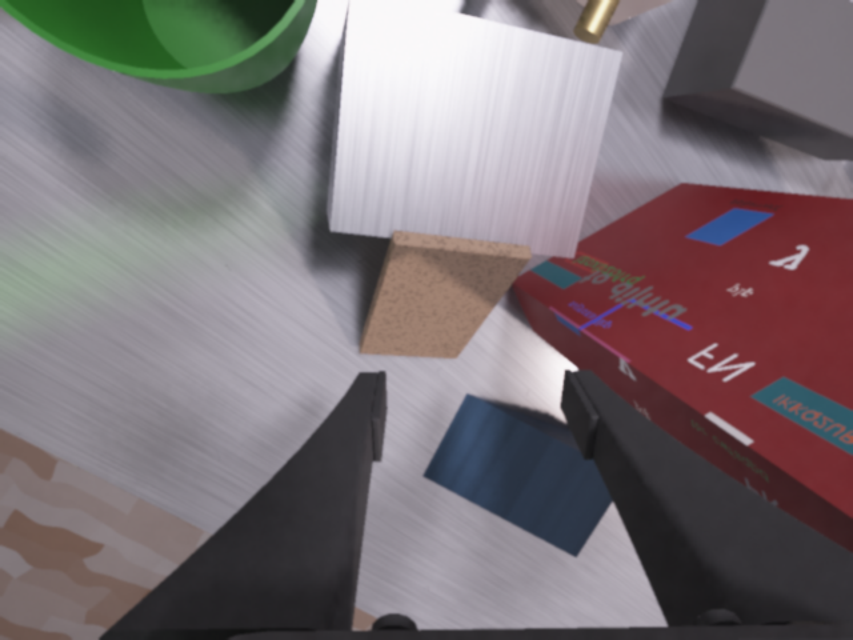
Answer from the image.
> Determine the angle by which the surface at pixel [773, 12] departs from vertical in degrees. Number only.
90
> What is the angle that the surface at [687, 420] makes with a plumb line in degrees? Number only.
0
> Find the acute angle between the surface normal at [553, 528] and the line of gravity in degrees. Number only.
22
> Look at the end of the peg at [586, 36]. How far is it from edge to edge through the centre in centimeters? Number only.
1.0
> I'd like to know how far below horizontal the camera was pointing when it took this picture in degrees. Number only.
67
